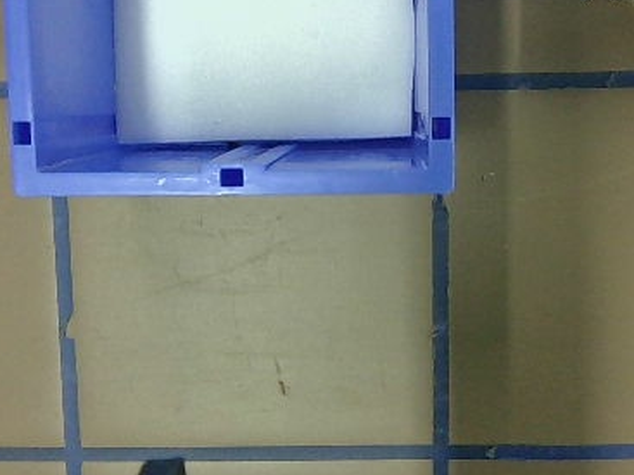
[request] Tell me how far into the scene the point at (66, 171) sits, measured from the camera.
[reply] 36.5 centimeters
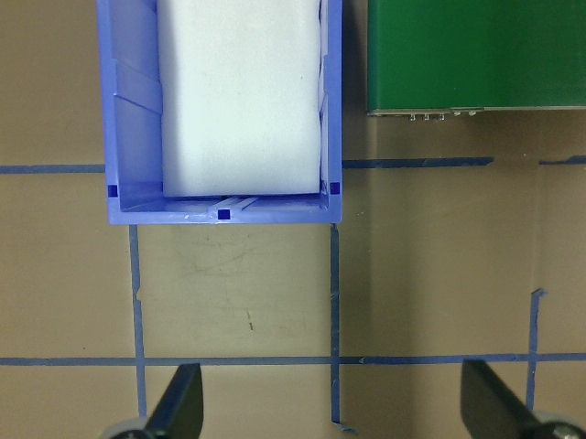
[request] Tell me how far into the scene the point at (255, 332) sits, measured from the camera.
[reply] 51.6 centimeters
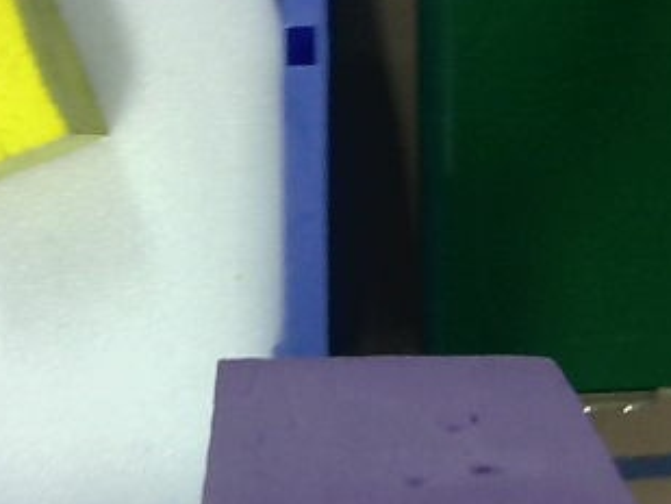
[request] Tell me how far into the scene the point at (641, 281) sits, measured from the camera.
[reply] 33.1 centimeters
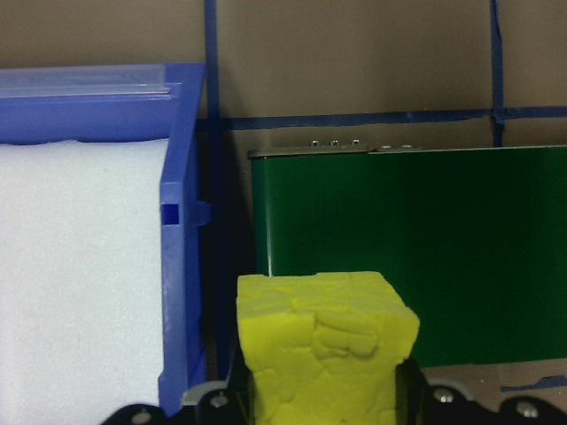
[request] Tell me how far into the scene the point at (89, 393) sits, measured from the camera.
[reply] 30.0 centimeters
